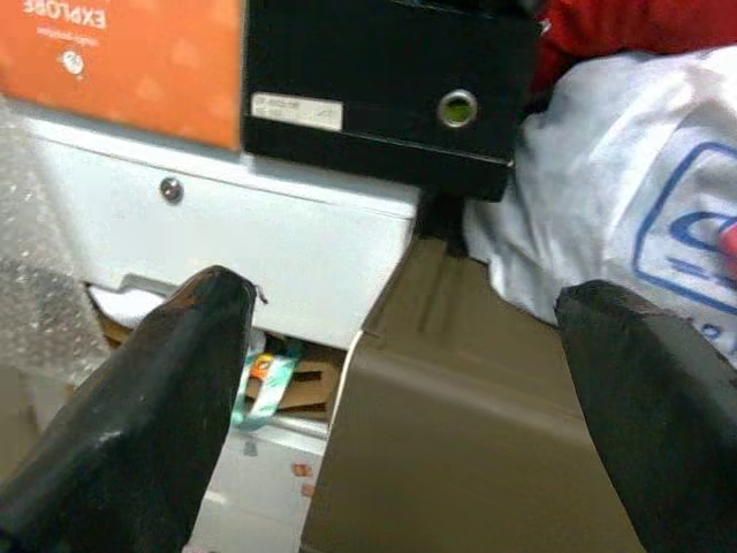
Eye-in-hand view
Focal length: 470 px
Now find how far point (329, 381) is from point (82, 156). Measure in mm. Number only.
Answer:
323
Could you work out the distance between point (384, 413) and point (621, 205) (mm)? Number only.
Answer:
208
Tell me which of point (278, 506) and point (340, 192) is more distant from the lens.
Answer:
point (278, 506)
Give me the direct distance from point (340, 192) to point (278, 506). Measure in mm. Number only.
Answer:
418
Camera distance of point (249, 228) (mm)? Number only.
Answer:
430
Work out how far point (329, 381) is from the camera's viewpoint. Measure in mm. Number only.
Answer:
502
